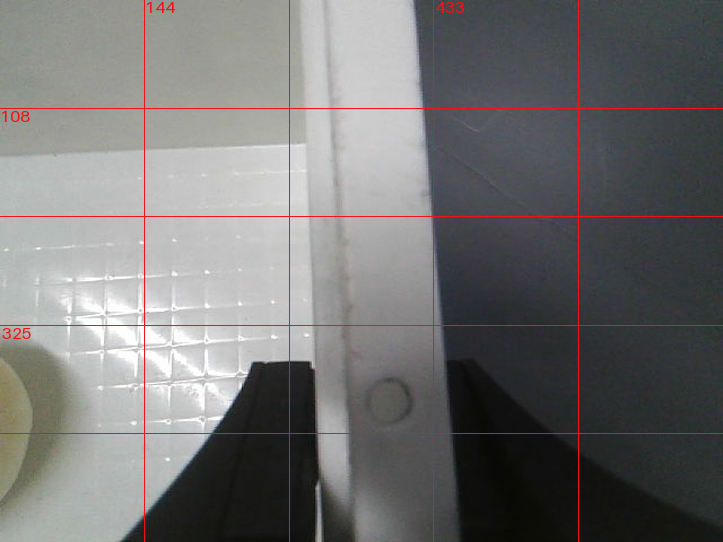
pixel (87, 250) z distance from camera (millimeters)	312
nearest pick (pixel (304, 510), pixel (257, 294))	pixel (304, 510)
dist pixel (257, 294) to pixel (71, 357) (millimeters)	104
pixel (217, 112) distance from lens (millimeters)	284
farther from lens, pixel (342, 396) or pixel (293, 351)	pixel (293, 351)
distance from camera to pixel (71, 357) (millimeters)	300
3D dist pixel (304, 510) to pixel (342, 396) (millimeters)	16
